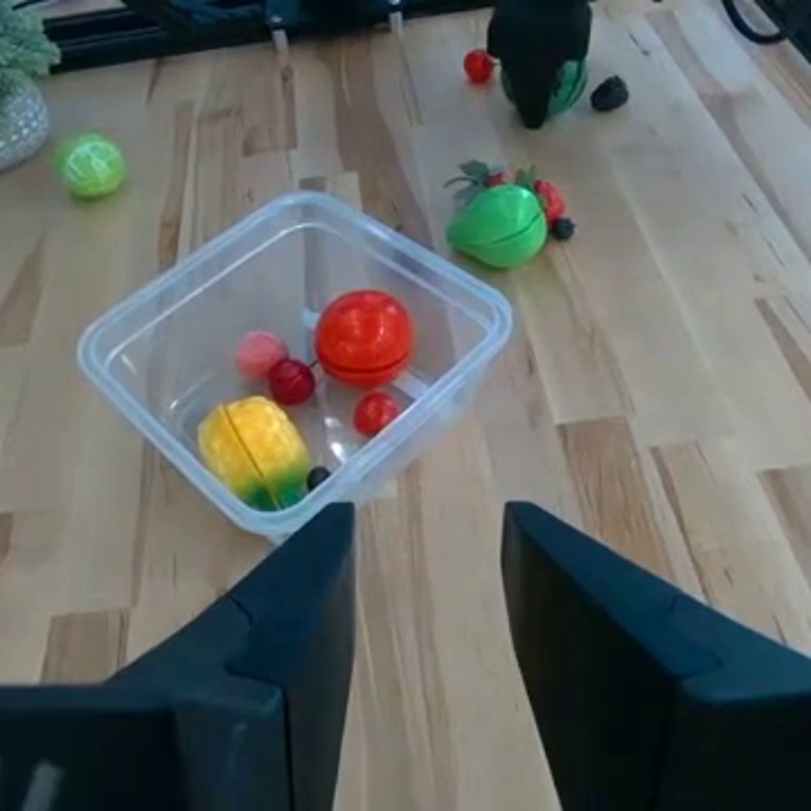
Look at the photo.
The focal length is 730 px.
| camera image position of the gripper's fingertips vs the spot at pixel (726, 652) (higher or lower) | higher |
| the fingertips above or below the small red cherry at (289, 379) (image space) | below |
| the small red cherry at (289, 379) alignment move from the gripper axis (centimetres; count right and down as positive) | -5, 7 |
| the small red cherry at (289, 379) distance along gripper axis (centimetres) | 29 |
